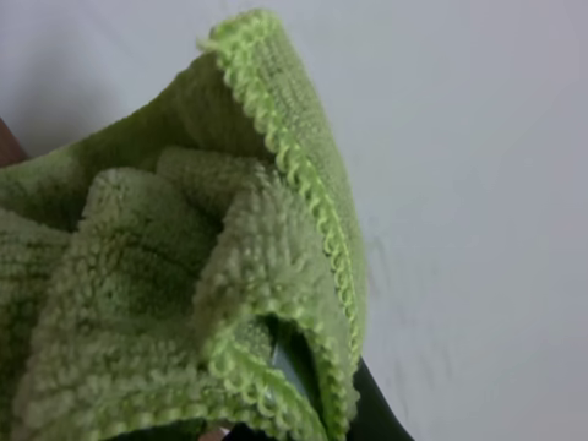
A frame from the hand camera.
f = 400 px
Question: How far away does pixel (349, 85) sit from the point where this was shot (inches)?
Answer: 8.6

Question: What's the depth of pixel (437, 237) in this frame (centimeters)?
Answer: 25.8

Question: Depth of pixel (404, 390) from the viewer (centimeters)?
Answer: 32.5

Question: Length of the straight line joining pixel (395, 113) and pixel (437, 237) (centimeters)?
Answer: 8.8

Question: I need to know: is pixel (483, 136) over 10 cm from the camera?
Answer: yep

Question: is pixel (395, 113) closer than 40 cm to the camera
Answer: yep

